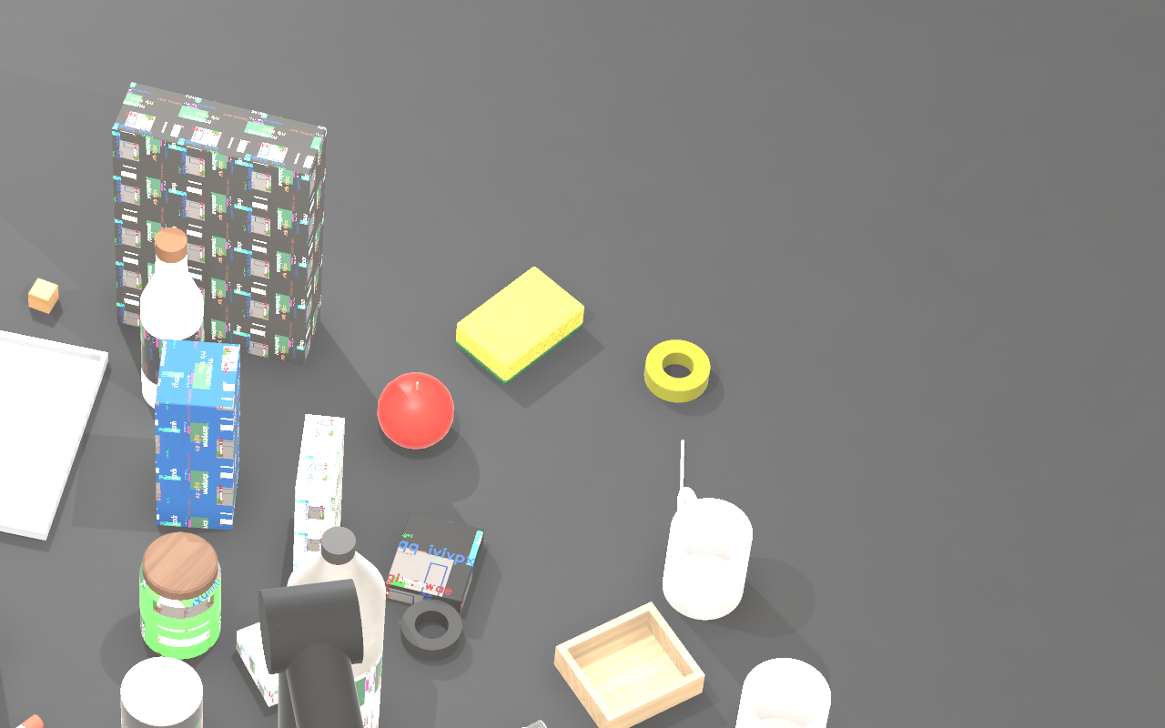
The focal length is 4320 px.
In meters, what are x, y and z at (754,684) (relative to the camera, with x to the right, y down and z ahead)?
(0.159, 0.296, 3.976)

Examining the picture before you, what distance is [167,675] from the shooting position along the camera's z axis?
3.895 m

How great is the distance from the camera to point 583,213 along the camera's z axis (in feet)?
14.448

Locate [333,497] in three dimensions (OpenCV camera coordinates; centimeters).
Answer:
(-22.9, 12.3, 396.7)

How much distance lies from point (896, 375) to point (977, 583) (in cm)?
25.8

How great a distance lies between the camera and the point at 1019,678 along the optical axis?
4090mm

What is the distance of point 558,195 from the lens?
14.489 ft

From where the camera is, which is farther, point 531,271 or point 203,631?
point 531,271

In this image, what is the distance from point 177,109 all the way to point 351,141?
40.4cm

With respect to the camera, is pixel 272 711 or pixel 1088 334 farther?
pixel 1088 334

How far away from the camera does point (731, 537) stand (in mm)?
4113

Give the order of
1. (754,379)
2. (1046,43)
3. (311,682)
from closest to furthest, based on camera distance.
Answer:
(311,682)
(754,379)
(1046,43)

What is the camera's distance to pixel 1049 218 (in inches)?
174.90

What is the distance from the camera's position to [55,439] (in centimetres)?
417.9

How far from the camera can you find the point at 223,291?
4.196m

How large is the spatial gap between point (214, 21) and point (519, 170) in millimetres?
372

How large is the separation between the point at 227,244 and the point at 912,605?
74.2cm
